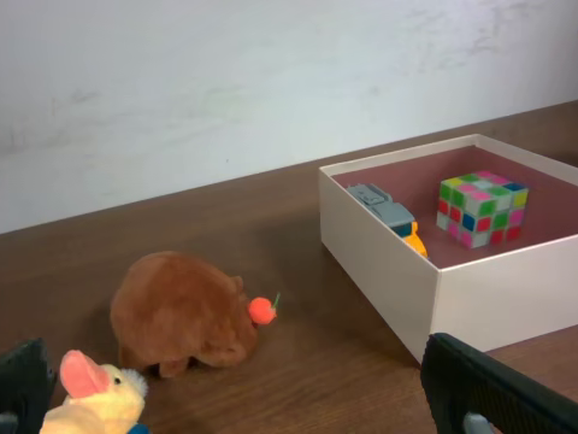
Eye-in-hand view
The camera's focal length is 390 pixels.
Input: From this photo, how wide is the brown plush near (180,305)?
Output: Looks like 10.4 centimetres.
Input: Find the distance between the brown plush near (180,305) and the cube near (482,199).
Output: My estimate is 30.5 centimetres.
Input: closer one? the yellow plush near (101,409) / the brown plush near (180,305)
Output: The yellow plush, it seems.
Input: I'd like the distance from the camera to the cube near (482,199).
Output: I'd say 37.7 centimetres.
